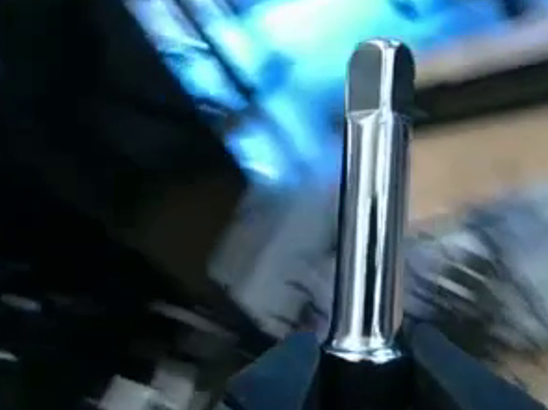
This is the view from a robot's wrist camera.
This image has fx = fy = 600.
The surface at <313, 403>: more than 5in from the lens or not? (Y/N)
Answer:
N
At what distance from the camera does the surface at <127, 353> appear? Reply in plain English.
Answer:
The camera is 10.5in from the surface at <127, 353>.
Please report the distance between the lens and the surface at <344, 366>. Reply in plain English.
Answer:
It's about 3.5in away.
